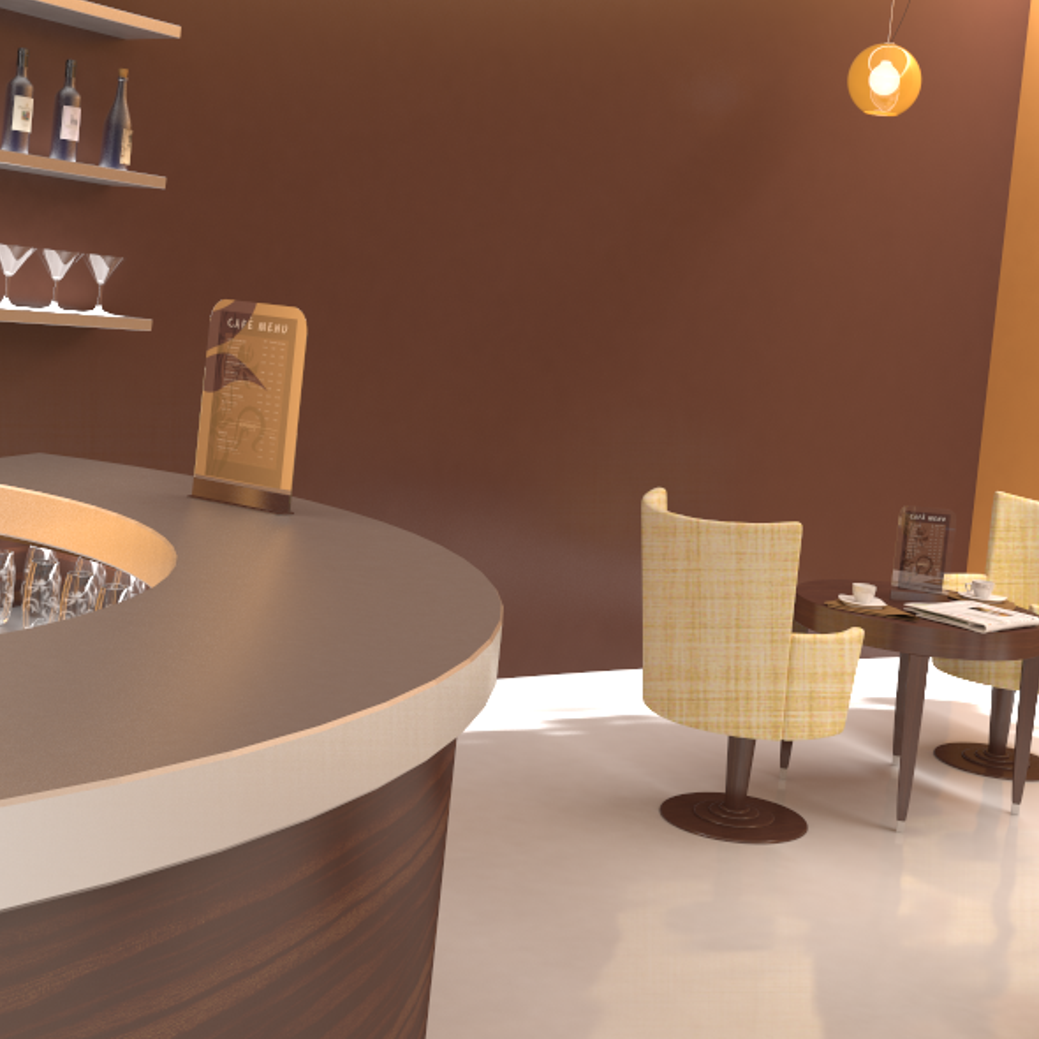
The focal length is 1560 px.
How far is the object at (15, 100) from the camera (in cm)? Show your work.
Edges: (22, 47), (16, 153)
True size ≈ 29.3 cm
Size in pixels = √((22 − 16)² + (153 − 47)²) = 106 px
Distance = focal length × true size / size in pixels = 1560 × 29.3 / 106 = 431.2 cm
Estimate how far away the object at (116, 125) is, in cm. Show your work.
Edges: (126, 68), (114, 168)
True size ≈ 29.8 cm
Size in pixels = √((126 − 114)² + (168 − 68)²) = 101 px
Distance = focal length × true size / size in pixels = 1560 × 29.8 / 101 = 460.3 cm
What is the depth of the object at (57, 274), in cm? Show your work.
Edges: (74, 251), (49, 308)
True size ≈ 17.9 cm
Size in pixels = √((74 − 49)² + (308 − 251)²) = 62 px
Distance = focal length × true size / size in pixels = 1560 × 17.9 / 62 = 450.4 cm
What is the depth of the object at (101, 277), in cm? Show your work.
Edges: (111, 255), (91, 312)
True size ≈ 17.8 cm
Size in pixels = √((111 − 91)² + (312 − 255)²) = 60 px
Distance = focal length × true size / size in pixels = 1560 × 17.8 / 60 = 462.8 cm
